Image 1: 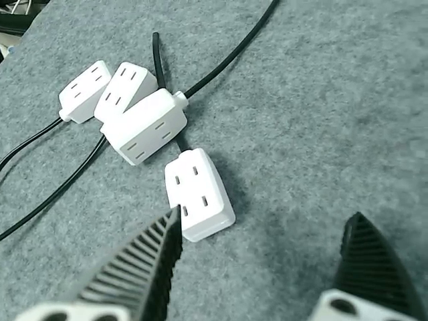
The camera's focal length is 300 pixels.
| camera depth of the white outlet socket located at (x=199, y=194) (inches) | 6 |
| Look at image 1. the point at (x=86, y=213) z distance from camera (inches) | 8 |
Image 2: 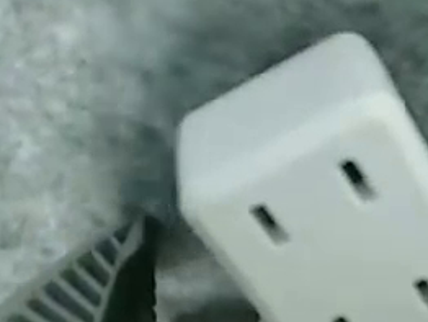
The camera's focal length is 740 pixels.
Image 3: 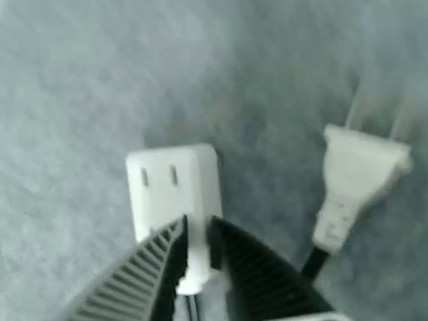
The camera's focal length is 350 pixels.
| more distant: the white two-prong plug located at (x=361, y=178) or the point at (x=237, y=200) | point at (x=237, y=200) |
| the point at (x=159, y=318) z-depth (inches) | 3 |
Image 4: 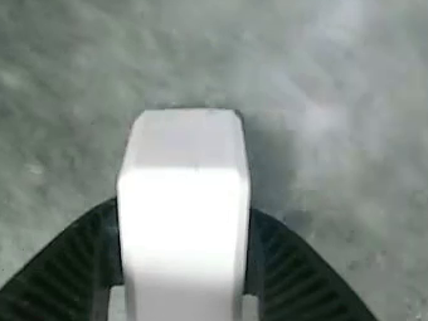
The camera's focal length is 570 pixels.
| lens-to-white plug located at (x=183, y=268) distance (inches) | 4 |
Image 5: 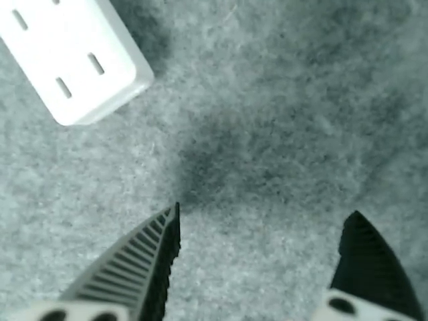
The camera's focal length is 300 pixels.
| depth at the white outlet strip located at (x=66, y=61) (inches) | 4 |
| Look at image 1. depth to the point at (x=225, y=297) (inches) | 6 |
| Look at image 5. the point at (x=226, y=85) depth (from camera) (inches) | 5 |
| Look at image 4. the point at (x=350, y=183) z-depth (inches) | 5 |
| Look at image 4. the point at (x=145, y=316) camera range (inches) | 4 |
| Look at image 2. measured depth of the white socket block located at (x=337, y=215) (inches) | 4 |
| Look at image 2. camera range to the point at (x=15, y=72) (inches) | 5 |
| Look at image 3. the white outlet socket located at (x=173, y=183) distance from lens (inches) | 5 |
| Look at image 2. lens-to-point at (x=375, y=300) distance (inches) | 4 |
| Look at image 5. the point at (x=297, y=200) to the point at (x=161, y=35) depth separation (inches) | 1 |
